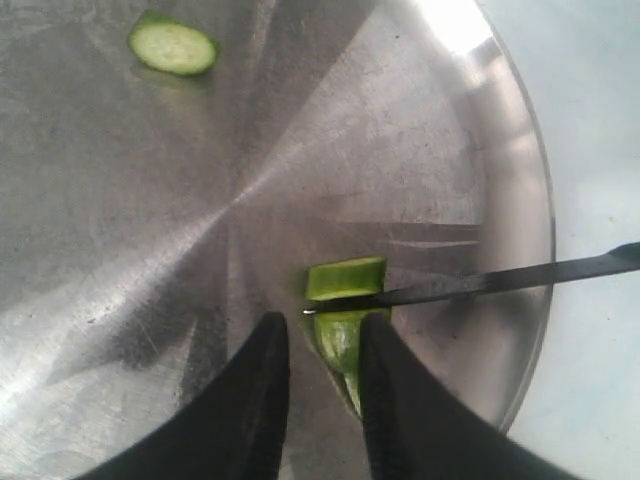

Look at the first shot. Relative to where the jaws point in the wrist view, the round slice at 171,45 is 0.068 meters up.
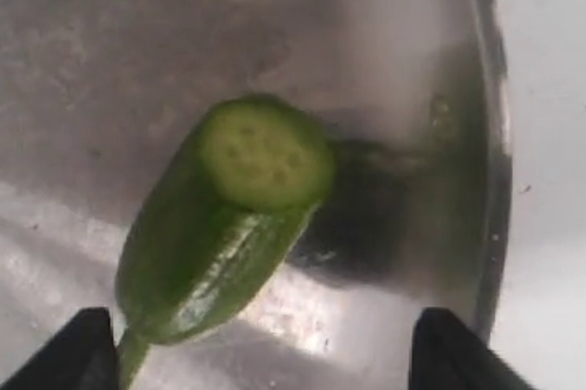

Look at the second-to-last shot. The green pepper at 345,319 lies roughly 0.037 meters from the fingertips.
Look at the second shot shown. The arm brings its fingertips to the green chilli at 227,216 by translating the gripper 0.006 meters left, 0.014 meters up and 0.022 meters forward.
